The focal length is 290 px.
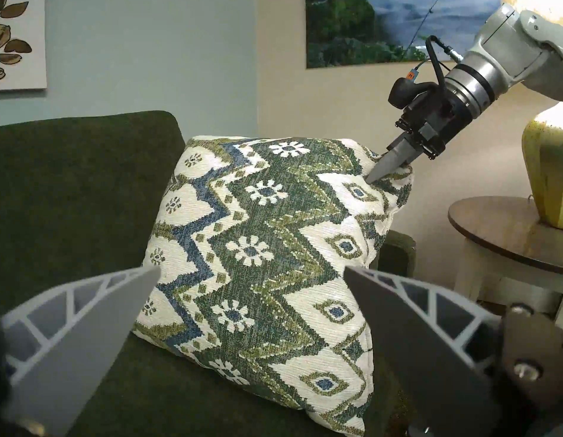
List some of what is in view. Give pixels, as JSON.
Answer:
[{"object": "round side table", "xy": [537, 250]}, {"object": "throw pillow", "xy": [266, 257]}]

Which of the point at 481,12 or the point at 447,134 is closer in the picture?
the point at 447,134

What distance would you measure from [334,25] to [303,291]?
4.923ft

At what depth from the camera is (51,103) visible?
2.503 feet

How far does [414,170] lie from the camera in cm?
143.5

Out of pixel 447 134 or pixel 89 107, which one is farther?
pixel 89 107

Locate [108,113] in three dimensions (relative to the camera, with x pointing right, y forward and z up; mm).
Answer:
(-634, 943, 382)

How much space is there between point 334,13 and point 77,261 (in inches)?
61.68

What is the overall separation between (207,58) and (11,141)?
1.058m

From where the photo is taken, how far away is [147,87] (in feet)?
3.459

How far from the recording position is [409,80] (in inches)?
15.87

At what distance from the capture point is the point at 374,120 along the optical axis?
57.05 inches

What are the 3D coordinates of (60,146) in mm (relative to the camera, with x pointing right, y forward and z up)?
(-483, 544, 153)

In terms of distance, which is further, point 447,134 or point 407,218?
point 407,218

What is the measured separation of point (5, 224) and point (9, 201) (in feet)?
0.154

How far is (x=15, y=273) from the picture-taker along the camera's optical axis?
437 mm

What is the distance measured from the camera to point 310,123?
161.4 centimetres

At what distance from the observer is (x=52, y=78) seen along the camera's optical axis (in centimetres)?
74.6
